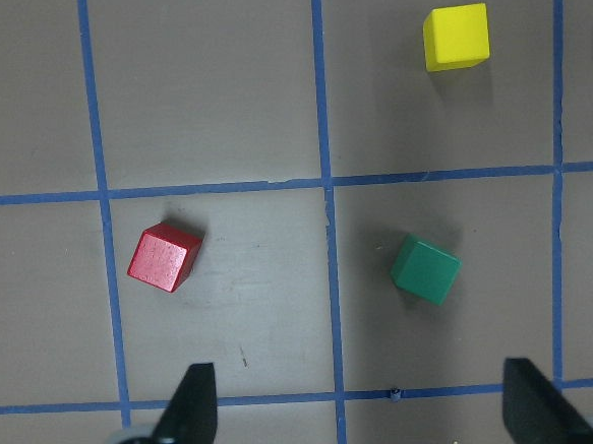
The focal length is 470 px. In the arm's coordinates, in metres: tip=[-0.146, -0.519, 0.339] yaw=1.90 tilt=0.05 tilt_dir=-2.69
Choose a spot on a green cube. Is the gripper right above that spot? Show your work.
Green cube: pixel (425, 270)
Spot straight below the gripper: (335, 236)
Offset right in the picture ≈ 0.085 m
Offset up in the picture ≈ -0.028 m
Picture right, in the arm's axes = (cos(yaw), sin(yaw)) = (cos(1.90), sin(1.90)) = (-0.323, 0.946)
Picture up, in the arm's axes = (-sin(yaw), cos(yaw)) = (-0.946, -0.323)
Move = offset right × picture right + offset up × picture up = 0.085 × (-0.323, 0.946) + (-0.028) × (-0.946, -0.323) = (-0.001, 0.089) m
Target = tip + move = (-0.146, -0.519) + (-0.001, 0.089) = (-0.147, -0.430) m
Length of the move = √((-0.001)² + 0.089²) = 0.089 m
Lined up (within 0.02 m)? 0.089 ≥ 0.02, so no
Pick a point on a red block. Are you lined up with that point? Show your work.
Red block: pixel (166, 251)
Spot straight below the gripper: (335, 236)
Offset right in the picture ≈ -0.167 m
Offset up in the picture ≈ -0.006 m
Picture right, in the arm's axes = (cos(yaw), sin(yaw)) = (cos(1.90), sin(1.90)) = (-0.323, 0.946)
Picture up, in the arm's axes = (-sin(yaw), cos(yaw)) = (-0.946, -0.323)
Move = offset right × picture right + offset up × picture up = -0.167 × (-0.323, 0.946) + (-0.006) × (-0.946, -0.323) = (0.060, -0.156) m
Target = tip + move = (-0.146, -0.519) + (0.060, -0.156) = (-0.086, -0.675) m
Length of the move = √(0.060² + (-0.156)²) = 0.167 m
Lined up (within 0.02 m)? 0.167 ≥ 0.02, so no
